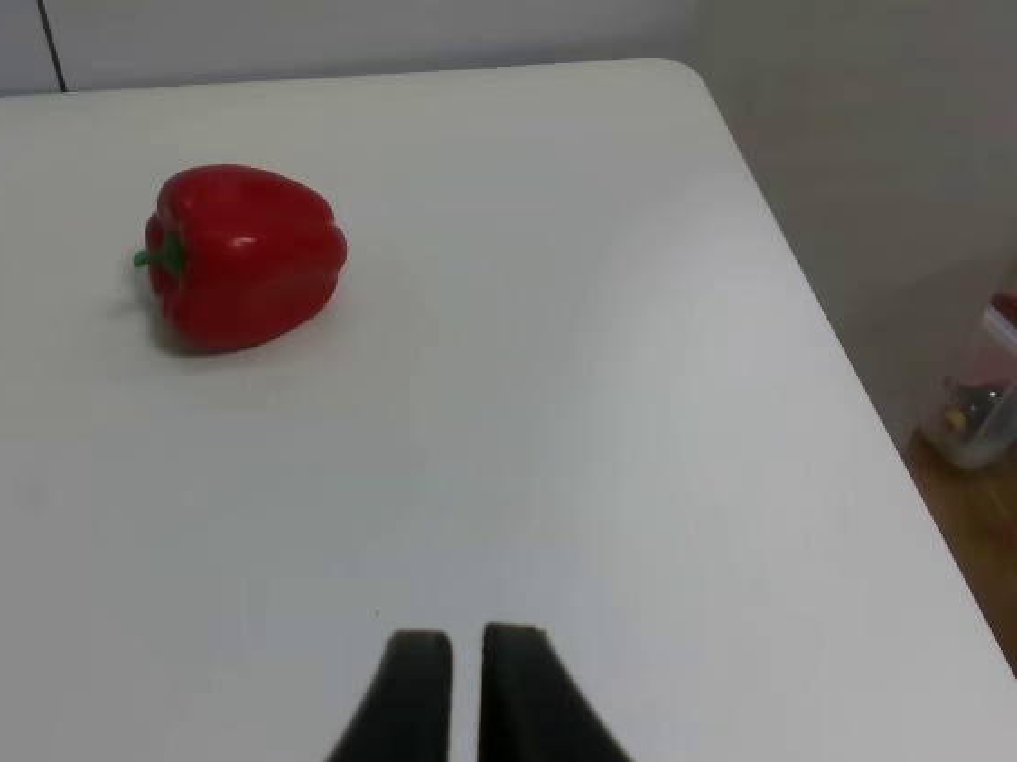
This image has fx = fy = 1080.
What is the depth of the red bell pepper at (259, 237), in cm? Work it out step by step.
Physical size ~ 9.0 cm
Opposite edges: (156, 293), (326, 202)
Apparent size = sqrt((326 - 156)**2 + (293 - 202)**2) = 193 px
Depth = focal length * physical size / apparent size = 1080 * 9.0 / 193 = 50.4 cm
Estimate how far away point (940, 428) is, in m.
1.42
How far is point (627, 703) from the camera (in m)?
0.41
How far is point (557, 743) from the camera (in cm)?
9.1
